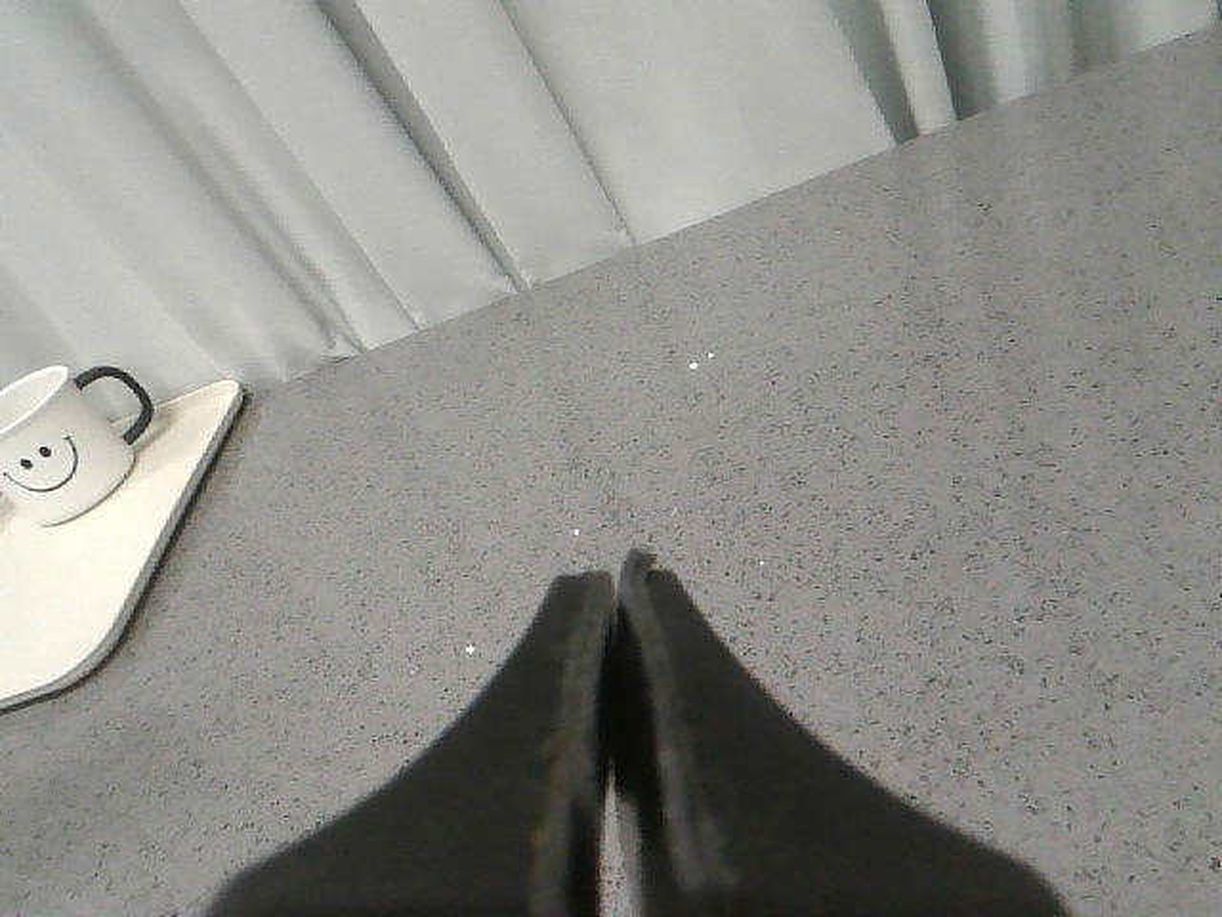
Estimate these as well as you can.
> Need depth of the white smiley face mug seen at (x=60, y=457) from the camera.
0.69 m
